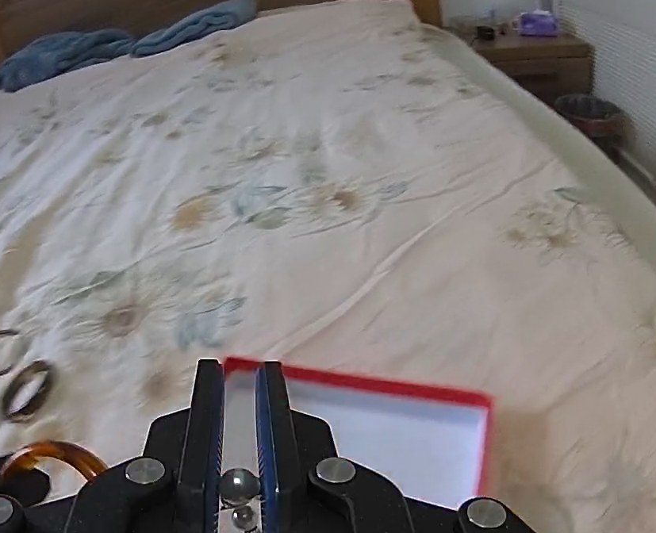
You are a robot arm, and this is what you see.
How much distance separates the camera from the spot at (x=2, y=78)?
1301 millimeters.

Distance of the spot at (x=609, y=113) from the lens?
1414 millimeters.

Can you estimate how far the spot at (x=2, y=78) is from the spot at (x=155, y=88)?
694 millimeters.

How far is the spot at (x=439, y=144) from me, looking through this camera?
699 millimeters.

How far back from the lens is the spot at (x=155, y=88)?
1137 millimeters.

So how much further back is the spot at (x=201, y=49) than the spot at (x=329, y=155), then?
547 millimeters.

